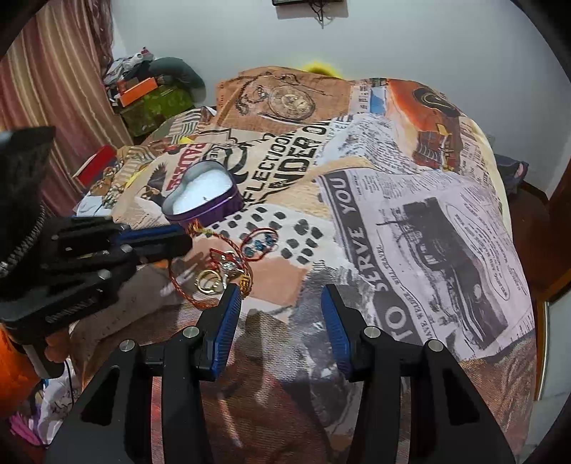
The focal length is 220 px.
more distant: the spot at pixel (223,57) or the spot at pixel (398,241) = the spot at pixel (223,57)
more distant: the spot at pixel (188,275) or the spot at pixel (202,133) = the spot at pixel (202,133)
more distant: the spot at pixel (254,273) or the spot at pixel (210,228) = the spot at pixel (210,228)
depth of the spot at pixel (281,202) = 202 millimeters
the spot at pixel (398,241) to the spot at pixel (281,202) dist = 116 millimeters
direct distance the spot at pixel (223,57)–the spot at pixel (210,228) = 1591 millimeters
